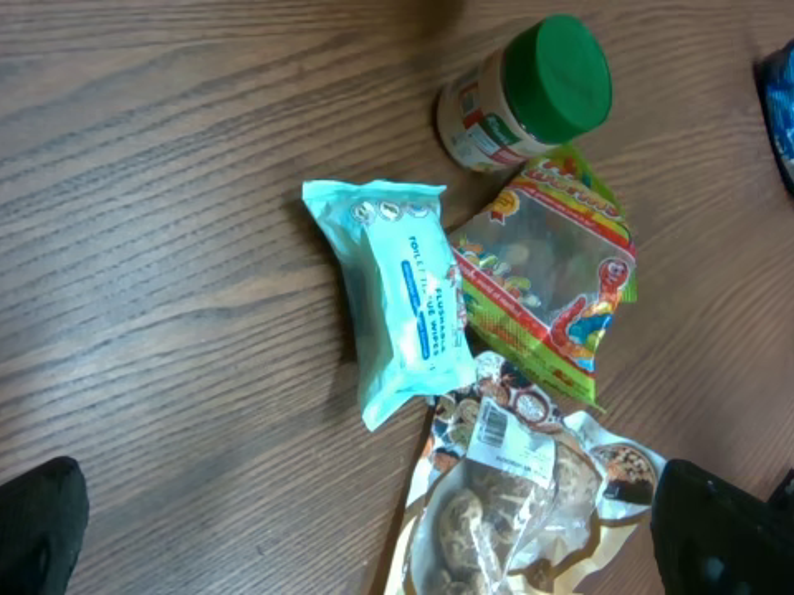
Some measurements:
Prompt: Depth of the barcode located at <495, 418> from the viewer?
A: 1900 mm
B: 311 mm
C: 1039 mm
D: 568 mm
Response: B

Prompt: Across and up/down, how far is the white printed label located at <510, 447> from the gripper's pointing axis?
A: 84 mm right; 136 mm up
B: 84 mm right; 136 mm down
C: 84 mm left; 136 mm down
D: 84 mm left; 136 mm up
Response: B

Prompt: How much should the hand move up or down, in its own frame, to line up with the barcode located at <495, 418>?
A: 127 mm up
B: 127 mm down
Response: B

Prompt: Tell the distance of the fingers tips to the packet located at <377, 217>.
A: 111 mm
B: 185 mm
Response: B

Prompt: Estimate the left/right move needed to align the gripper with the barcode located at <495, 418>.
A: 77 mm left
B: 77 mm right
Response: B

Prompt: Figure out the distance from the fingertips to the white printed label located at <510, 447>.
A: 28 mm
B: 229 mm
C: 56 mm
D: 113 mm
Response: B

